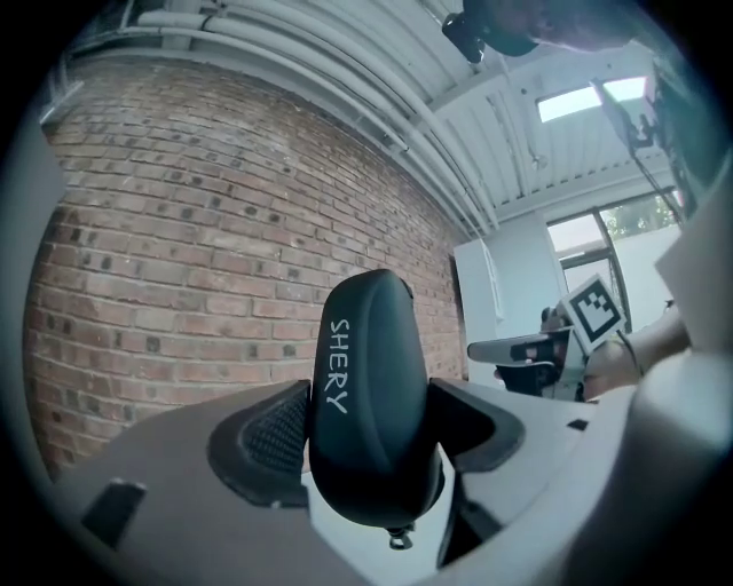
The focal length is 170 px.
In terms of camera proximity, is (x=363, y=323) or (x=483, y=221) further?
(x=483, y=221)

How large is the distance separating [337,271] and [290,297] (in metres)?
0.206

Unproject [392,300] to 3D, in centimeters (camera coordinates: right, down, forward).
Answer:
(1.4, 0.4, 10.6)

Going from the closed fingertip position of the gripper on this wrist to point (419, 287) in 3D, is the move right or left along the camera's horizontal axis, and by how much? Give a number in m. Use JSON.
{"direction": "right", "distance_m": 0.295}

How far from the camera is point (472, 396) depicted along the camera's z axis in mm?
72

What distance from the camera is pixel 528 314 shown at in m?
1.690

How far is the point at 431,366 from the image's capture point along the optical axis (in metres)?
0.949

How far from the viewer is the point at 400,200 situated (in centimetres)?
109.7

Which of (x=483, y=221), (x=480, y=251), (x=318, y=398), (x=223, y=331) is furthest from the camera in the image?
(x=483, y=221)

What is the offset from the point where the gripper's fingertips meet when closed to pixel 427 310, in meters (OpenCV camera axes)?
(0.351, 0.053, 0.920)

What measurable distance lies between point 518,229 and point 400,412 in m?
2.943

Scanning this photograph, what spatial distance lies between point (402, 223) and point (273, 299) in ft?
2.915

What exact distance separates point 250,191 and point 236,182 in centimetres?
5.9

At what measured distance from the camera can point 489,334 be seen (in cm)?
113.0

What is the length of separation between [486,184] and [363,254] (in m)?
2.196

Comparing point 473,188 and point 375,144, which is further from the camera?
point 473,188

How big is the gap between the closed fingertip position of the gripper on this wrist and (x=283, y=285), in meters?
0.477

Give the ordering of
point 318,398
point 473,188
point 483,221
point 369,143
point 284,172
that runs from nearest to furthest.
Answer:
1. point 318,398
2. point 284,172
3. point 369,143
4. point 473,188
5. point 483,221

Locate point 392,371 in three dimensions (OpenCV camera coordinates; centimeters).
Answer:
(1.2, 4.3, 9.0)

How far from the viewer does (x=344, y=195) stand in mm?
745

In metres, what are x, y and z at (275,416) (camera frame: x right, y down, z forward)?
(-0.044, 0.057, 0.064)

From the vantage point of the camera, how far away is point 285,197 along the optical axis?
21.36 inches

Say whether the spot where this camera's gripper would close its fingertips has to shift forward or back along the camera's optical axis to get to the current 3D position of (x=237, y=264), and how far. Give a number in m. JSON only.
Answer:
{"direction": "forward", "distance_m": 0.302}

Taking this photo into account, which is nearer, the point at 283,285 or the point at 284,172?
the point at 283,285

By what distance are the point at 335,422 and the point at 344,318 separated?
0.058 m

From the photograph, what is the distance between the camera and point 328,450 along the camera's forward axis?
71 millimetres

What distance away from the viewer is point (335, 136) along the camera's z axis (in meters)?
0.793
